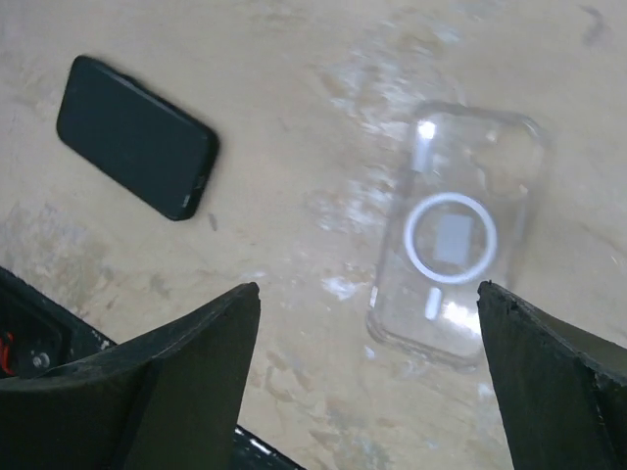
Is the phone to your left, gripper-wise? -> yes
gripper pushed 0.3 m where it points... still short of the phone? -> no
